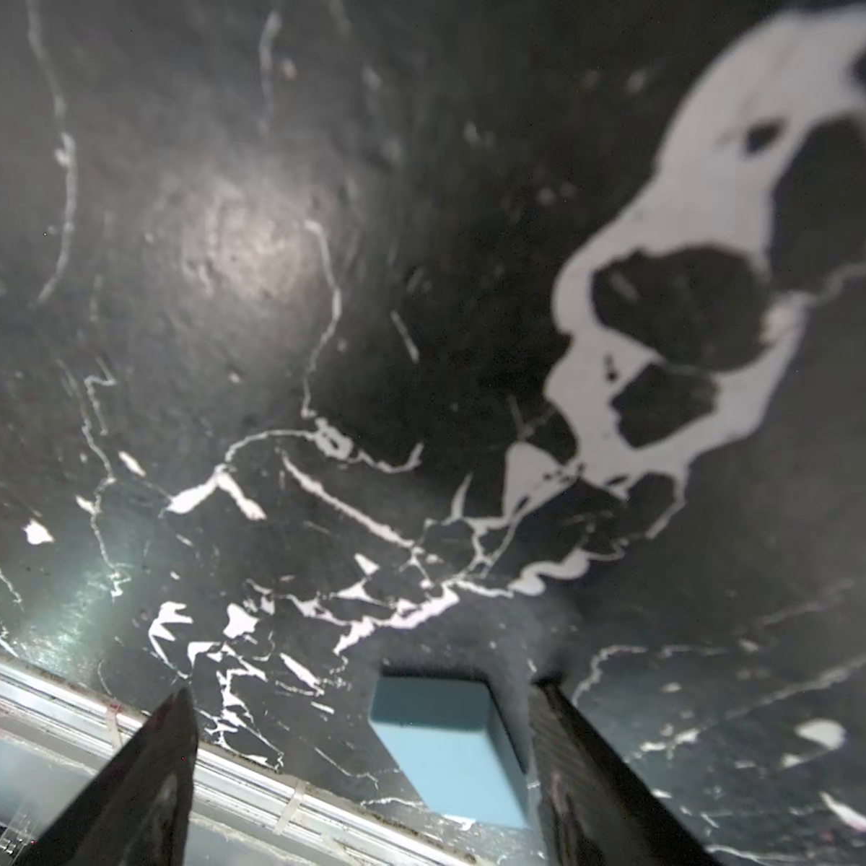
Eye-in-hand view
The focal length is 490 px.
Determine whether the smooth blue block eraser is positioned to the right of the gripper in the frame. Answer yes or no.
yes

